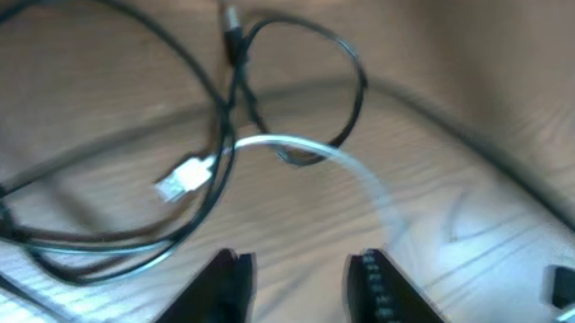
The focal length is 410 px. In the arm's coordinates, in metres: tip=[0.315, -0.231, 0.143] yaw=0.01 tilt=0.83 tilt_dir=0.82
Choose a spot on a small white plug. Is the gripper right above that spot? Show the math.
Small white plug: at (191, 174)
Where the gripper would land: (125, 214)
Gap right in the picture: about 0.034 m
Gap up in the picture: about 0.021 m
Picture right, in the arm's axes = (cos(yaw), sin(yaw)) = (cos(0.01), sin(0.01)) = (1.000, 0.010)
Picture up, in the arm's axes = (-sin(yaw), cos(yaw)) = (-0.010, 1.000)
Move = gap right * picture right + gap up * picture up = 0.034 * (1.000, 0.010) + 0.021 * (-0.010, 1.000) = (0.034, 0.021) m
New position = tip + move = (0.315, -0.231) + (0.034, 0.021) = (0.349, -0.210) m
Distance to move = sqrt(0.034^2 + 0.021^2) = 0.040 m
Lined up (within 0.02 m)? 0.040 >= 0.02, so no
